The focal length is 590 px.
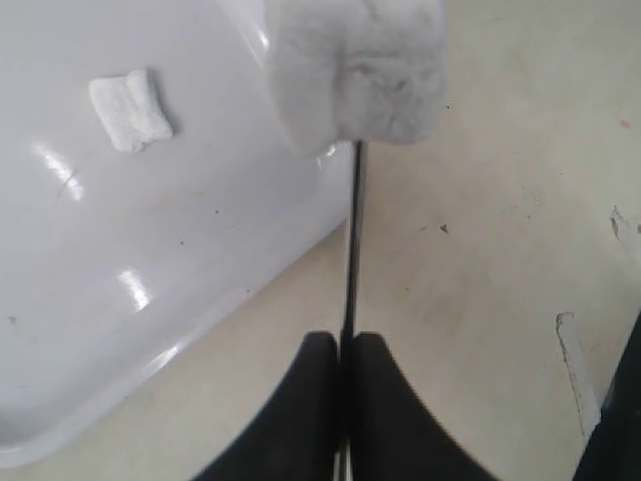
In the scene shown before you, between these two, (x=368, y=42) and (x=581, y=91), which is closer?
(x=368, y=42)

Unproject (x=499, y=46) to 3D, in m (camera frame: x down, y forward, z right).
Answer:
(-0.125, 0.377, 0.115)

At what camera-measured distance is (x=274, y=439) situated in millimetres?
79

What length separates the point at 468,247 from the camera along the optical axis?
12.80 inches

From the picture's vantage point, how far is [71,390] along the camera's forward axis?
0.655 feet

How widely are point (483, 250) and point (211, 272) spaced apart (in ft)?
0.540

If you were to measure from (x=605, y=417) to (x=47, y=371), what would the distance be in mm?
311

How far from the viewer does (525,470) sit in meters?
0.316

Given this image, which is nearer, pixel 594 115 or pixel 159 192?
pixel 159 192

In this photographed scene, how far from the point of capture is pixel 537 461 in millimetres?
323

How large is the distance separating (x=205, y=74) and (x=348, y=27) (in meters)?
0.169

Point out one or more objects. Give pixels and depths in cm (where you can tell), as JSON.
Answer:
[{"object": "tray", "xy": [75, 268], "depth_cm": 20.9}, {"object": "skewer", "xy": [353, 232]}]

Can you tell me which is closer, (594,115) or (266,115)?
(266,115)

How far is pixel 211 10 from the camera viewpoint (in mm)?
258

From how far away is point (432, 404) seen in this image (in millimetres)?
289

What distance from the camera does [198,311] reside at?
22.6 cm

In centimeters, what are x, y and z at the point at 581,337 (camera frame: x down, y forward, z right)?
(5.9, 36.5, 16.0)

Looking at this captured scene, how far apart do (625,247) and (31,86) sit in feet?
1.246
